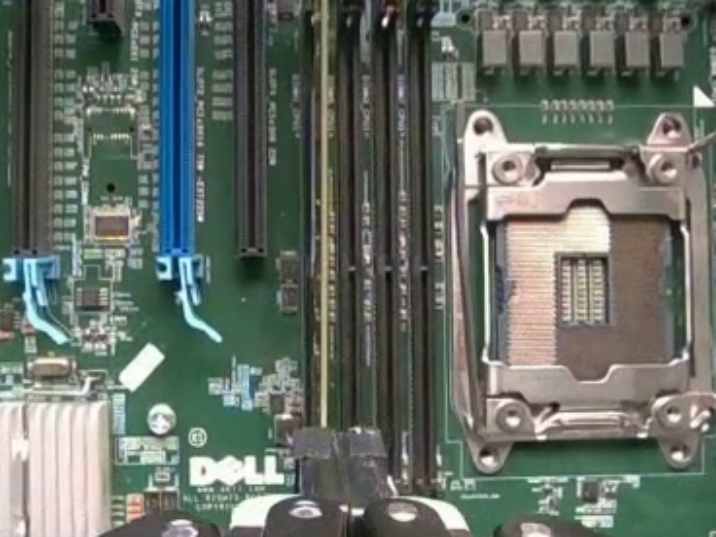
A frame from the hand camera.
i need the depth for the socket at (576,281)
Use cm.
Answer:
22.8 cm
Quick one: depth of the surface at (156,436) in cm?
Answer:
21.5 cm
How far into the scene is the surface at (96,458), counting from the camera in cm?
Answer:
20.4 cm
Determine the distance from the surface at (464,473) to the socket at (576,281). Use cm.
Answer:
6.4 cm
